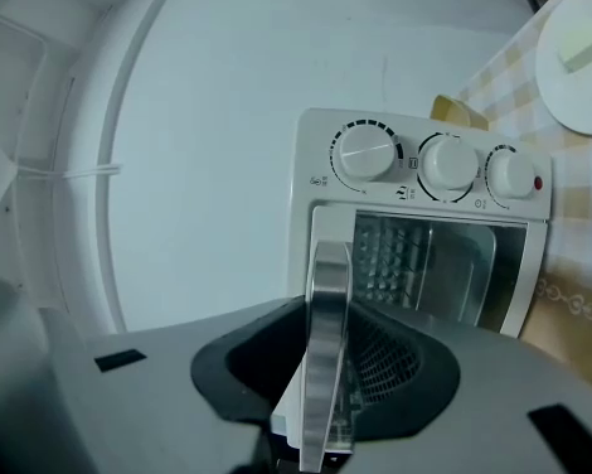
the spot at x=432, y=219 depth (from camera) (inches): 4.9
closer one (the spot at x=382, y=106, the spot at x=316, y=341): spot at x=316, y=341
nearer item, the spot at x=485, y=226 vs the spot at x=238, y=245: spot at x=485, y=226
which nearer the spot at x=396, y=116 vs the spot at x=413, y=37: spot at x=396, y=116
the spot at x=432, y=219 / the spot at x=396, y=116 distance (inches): 3.4
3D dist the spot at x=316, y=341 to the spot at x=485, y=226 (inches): 6.8
